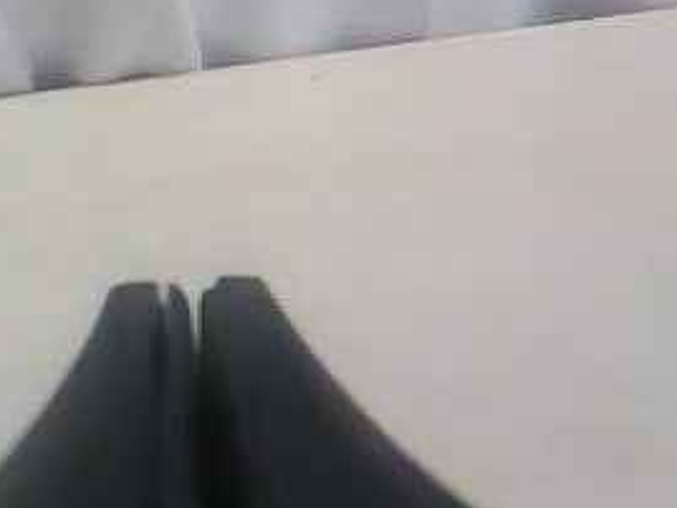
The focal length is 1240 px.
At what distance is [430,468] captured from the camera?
16.93 inches

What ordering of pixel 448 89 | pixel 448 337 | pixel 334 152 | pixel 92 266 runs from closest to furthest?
pixel 448 337, pixel 92 266, pixel 334 152, pixel 448 89

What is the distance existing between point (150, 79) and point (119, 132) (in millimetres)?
64

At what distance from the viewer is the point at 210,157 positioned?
2.022 feet

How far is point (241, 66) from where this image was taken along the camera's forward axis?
711 millimetres

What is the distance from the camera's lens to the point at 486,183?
585 mm

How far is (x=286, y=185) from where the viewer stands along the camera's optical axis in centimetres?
58.9

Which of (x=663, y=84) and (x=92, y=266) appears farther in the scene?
(x=663, y=84)

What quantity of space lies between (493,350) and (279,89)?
0.250m

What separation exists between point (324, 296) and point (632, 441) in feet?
0.432

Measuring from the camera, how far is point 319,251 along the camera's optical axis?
54.1cm

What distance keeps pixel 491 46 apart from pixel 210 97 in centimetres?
16.4

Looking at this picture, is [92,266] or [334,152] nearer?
[92,266]

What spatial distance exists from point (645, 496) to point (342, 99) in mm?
305

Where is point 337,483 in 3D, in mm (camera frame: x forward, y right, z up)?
(82, 0, -14)

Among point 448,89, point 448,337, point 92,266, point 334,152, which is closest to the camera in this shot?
point 448,337

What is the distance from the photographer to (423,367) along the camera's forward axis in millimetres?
474

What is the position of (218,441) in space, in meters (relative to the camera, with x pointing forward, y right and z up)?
(0.096, -0.009, -0.014)

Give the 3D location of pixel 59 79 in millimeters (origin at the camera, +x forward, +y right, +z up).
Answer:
(692, -159, 98)

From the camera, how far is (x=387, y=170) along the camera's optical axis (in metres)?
0.597

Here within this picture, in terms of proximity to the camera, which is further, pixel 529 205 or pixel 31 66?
pixel 31 66

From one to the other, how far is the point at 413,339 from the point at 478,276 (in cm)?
5.0

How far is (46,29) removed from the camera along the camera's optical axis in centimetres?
67.3
